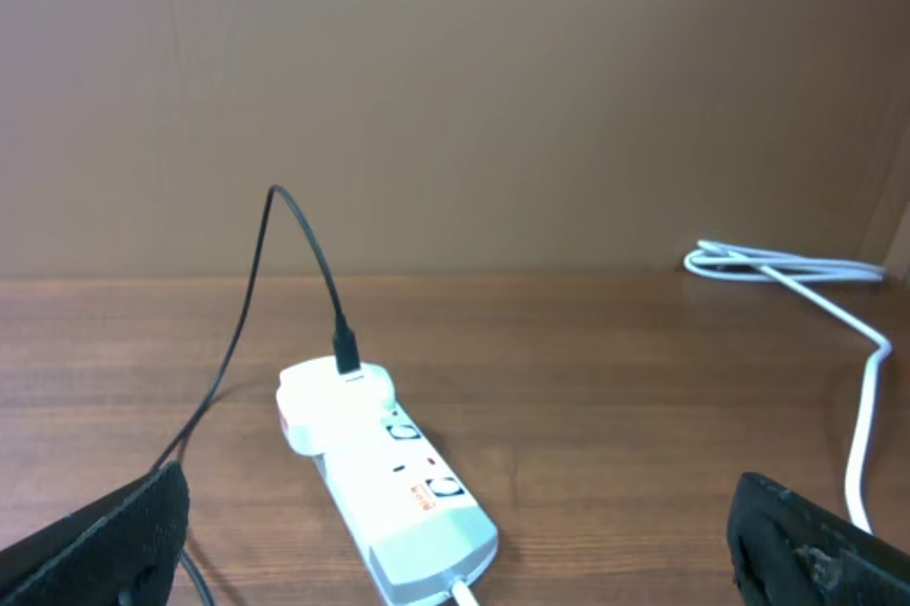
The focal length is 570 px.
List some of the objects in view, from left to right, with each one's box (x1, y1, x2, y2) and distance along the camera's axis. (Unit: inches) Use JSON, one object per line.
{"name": "black cable", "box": [150, 185, 360, 606], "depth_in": 13.7}
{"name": "white power adapter", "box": [277, 357, 498, 606], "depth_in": 11.4}
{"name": "white cable", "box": [684, 240, 893, 533], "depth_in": 24.7}

